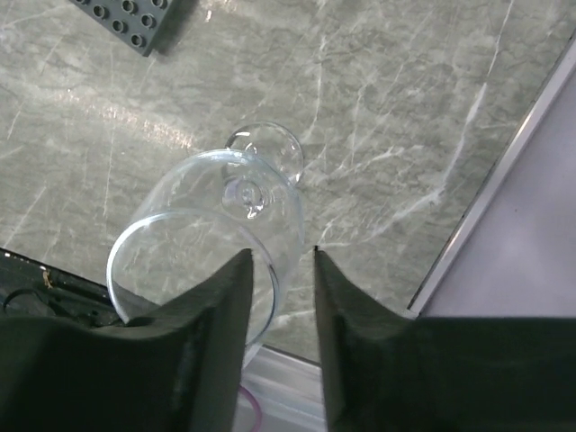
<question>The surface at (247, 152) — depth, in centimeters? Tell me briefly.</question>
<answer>It's 30.6 centimetres away.</answer>
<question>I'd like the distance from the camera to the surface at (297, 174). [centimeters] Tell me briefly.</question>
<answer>About 31.0 centimetres from the camera.</answer>
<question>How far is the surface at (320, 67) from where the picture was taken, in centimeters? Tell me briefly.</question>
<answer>Around 27.9 centimetres.</answer>
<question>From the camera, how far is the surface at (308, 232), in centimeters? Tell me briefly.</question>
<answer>32.9 centimetres, roughly.</answer>
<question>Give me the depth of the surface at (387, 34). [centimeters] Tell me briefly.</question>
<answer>Looks like 26.7 centimetres.</answer>
